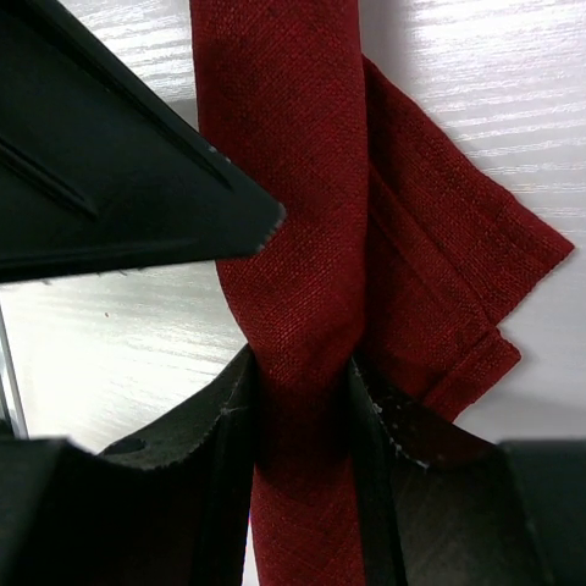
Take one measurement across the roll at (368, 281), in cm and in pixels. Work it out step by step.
Physical size ~ 8.5 cm
Endpoints: (227, 299), (567, 256)
Apparent size = sqrt((567 - 227)**2 + (299 - 256)**2) = 343 px
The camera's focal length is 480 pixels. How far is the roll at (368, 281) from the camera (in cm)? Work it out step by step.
Depth = focal length * physical size / apparent size = 480 * 8.5 / 343 = 11.9 cm
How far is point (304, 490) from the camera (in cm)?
13.2
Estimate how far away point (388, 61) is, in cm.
12.4
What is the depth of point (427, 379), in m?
0.139
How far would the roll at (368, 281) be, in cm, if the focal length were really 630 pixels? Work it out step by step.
Depth = focal length * physical size / apparent size = 630 * 8.5 / 343 = 15.6 cm
